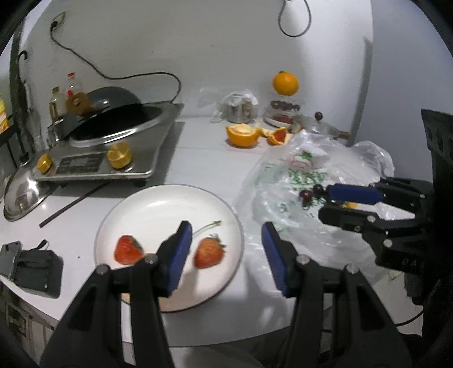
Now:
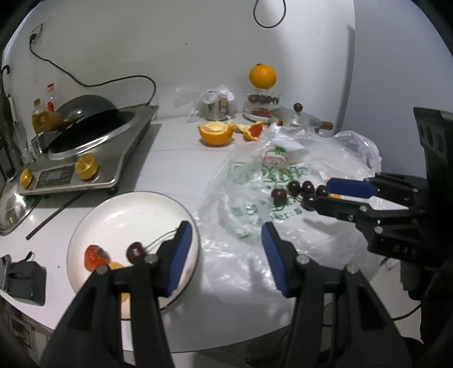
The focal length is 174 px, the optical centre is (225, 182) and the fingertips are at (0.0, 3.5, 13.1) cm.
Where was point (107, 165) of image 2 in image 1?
[141, 156]
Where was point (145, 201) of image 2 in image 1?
[183, 194]
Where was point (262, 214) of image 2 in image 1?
[292, 213]
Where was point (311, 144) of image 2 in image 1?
[333, 151]
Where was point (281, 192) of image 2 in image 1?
[308, 193]
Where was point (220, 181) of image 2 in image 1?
[253, 179]
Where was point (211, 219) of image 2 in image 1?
[246, 215]
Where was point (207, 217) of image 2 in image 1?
[242, 213]
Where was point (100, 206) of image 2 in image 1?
[133, 196]
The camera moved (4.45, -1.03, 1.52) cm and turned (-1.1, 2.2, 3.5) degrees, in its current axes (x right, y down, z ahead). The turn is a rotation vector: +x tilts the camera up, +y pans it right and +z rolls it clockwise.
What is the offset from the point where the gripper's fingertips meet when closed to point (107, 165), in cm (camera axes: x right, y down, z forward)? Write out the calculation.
Match in image 1: (141, 156)
Lens distortion: too large to triangulate
Estimated depth ≈ 22.6 cm
Right of the camera ≈ -18.6 cm
Down from the camera ≈ -2.7 cm
From the fingertips = (right, down, depth) - fingertips = (-18.6, -2.7, 22.6) - (0.0, 3.5, 13.1) = (-18.6, -6.2, 9.5) cm
Is that point where the fingertips would close? no
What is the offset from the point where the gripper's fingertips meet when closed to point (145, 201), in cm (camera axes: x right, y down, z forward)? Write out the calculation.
Match in image 1: (183, 194)
Lens distortion: too large to triangulate
Estimated depth ≈ 23.6 cm
Right of the camera ≈ -11.7 cm
Down from the camera ≈ 2.8 cm
From the fingertips = (right, down, depth) - fingertips = (-11.7, 2.8, 23.6) - (0.0, 3.5, 13.1) = (-11.7, -0.7, 10.5) cm
Is that point where the fingertips would close? no
